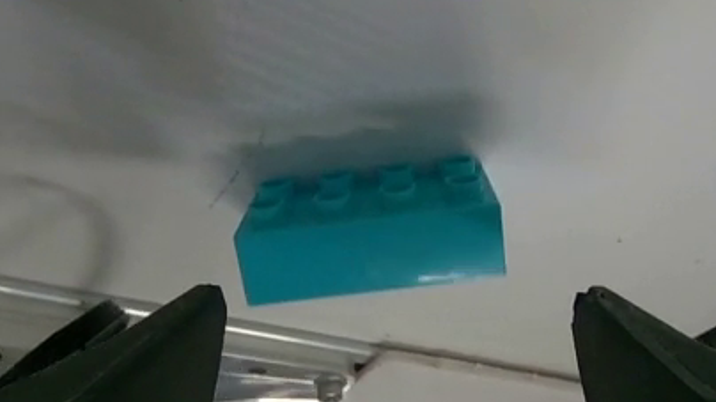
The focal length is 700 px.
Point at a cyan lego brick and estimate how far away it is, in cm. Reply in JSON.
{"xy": [394, 225], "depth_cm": 16.2}
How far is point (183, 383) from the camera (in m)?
0.121
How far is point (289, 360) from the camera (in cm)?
25.7
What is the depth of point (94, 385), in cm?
9.0
